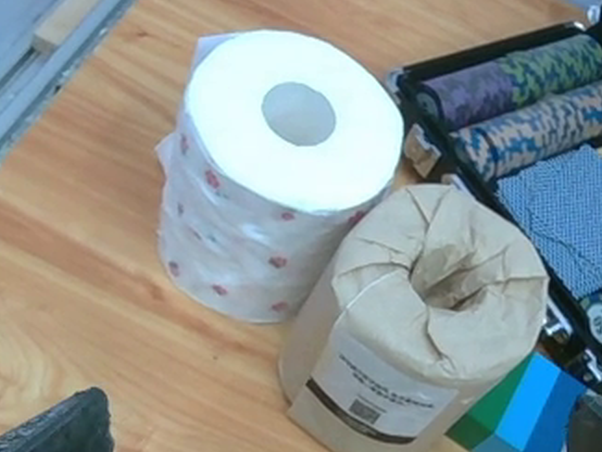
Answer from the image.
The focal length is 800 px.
Width of the tan roll at pixel column 412, row 321 please. Tell me briefly.
Around 9.0 cm, I'd say.
The white roll at pixel column 278, row 173 is how far from the blue-green block at pixel column 519, row 423? Tell me briefly.
roughly 19.3 cm
the depth at the tan roll at pixel column 412, row 321? Tell me briefly.
34.8 cm.
How long would the tan roll at pixel column 412, row 321 be if I held it up to a ruler? Tell me briefly.
About 14.9 cm, I think.
The blue-green block is how far from the camera? Tell me briefly.
Around 44.2 cm.
